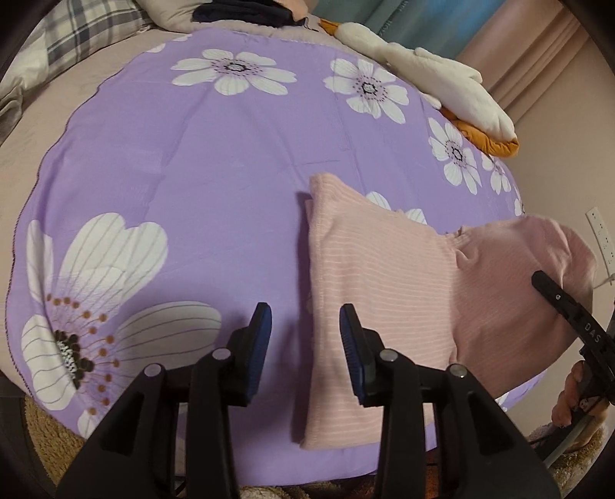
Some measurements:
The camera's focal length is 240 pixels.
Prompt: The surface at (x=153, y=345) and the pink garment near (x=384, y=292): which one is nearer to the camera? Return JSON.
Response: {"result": "surface at (x=153, y=345)"}

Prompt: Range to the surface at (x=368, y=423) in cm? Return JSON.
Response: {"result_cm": 12.7}

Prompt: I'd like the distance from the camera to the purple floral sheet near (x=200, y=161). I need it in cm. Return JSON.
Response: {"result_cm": 20.9}

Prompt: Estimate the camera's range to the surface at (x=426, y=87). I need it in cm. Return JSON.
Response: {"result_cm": 57.4}

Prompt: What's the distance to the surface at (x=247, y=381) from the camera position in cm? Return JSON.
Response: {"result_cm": 6.9}

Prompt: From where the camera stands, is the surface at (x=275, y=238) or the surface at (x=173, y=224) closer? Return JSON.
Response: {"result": "surface at (x=173, y=224)"}

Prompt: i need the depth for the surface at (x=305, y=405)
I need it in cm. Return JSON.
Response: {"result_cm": 14.7}

